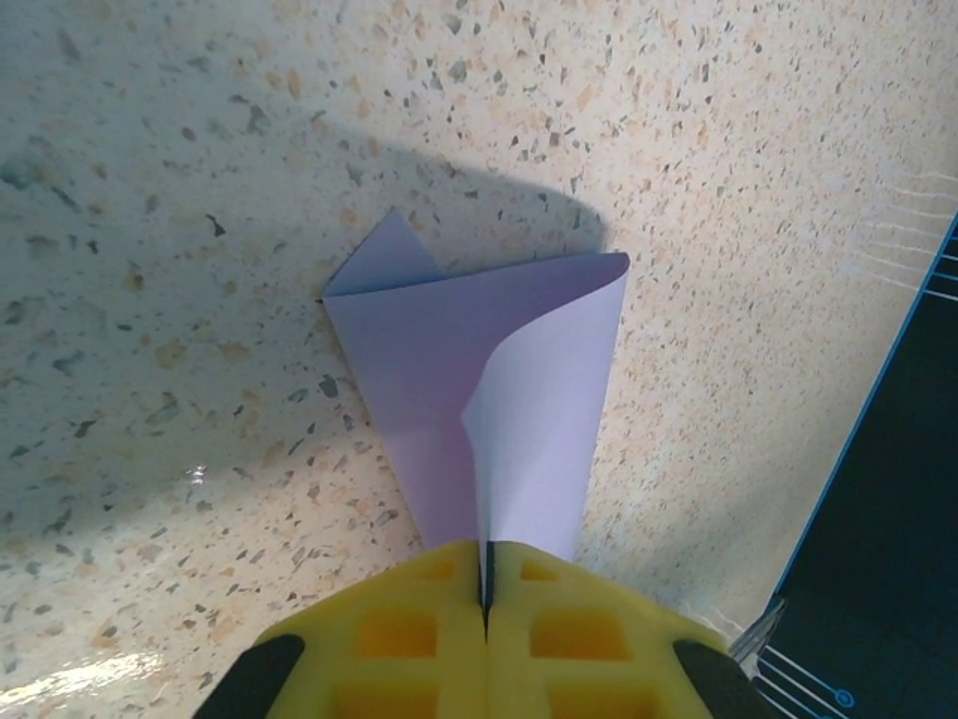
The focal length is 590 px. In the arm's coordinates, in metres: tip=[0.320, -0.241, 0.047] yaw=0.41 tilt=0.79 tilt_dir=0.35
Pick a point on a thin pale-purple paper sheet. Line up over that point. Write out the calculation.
Thin pale-purple paper sheet: pixel (481, 370)
Going straight down, the gripper lands at: (357, 468)
Offset right in the image ≈ 0.024 m
Offset up in the image ≈ 0.016 m
Image right, in the arm's axes = (cos(yaw), sin(yaw)) = (cos(0.41), sin(0.41)) = (0.917, 0.399)
Image up, in the arm's axes = (-sin(yaw), cos(yaw)) = (-0.399, 0.917)
Move = offset right × image right + offset up × image up = 0.024 × (0.917, 0.399) + 0.016 × (-0.399, 0.917) = (0.016, 0.024) m
New position = tip + move = (0.320, -0.241) + (0.016, 0.024) = (0.336, -0.217) m
Distance to move = √(0.016² + 0.024²) = 0.029 m
Lined up before moving (within 0.02 m)? 0.029 ≥ 0.02, so no
